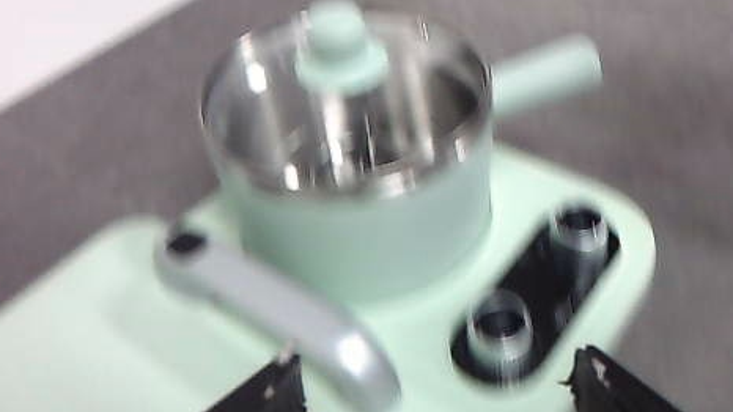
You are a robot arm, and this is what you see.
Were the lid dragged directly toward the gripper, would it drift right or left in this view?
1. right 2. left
1.
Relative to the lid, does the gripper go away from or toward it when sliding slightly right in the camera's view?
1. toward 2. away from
2.
